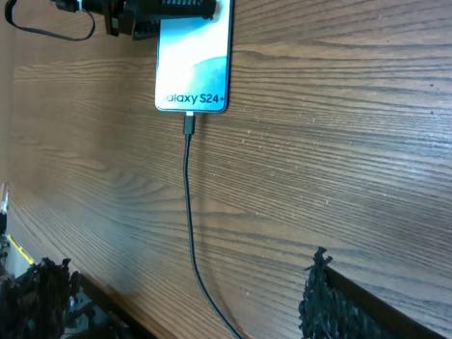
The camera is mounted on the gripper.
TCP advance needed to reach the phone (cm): 28.2
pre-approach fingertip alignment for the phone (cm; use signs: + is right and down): [0.3, -3.2]
